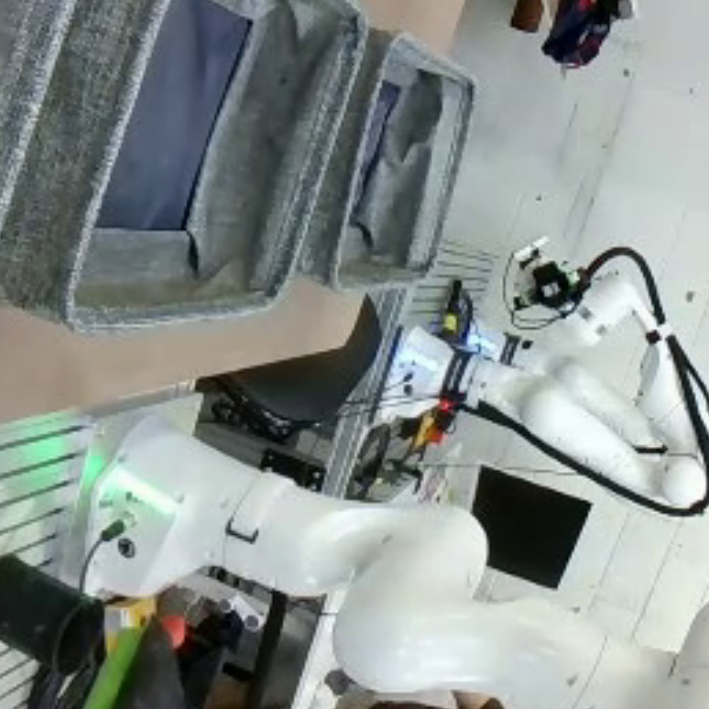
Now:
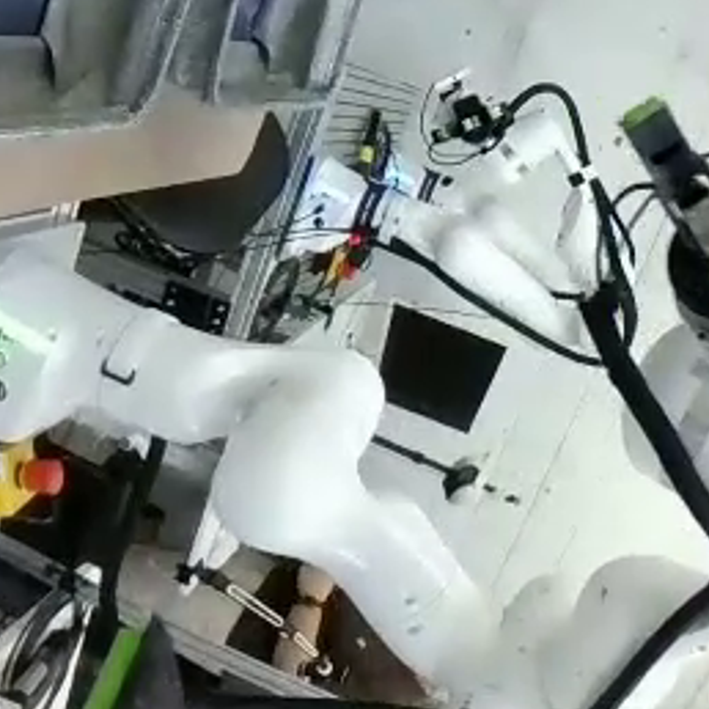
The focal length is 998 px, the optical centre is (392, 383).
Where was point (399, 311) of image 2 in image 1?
[485, 473]
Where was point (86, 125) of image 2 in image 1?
[235, 309]
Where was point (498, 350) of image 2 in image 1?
[584, 506]
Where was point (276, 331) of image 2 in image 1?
[370, 494]
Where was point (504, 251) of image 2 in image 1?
[586, 409]
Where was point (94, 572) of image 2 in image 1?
out of view
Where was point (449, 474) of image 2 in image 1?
hidden
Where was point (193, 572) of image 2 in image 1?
out of view
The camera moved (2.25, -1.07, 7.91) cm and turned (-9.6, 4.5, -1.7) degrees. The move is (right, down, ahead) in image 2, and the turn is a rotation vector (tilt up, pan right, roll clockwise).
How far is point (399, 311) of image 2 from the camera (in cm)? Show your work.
Match in image 1: (485, 473)
Lens distortion: small
Without the rotation = (485, 473) rotated by (9.6, -4.5, 1.7) degrees = (406, 307)
Disparity in x = 406 - 399 = 7 px, too small to triangulate
Depth ≈ 287.9 cm
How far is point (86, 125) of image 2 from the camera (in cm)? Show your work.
Match in image 1: (235, 309)
Lens distortion: too large to triangulate
Depth ≈ 52.3 cm
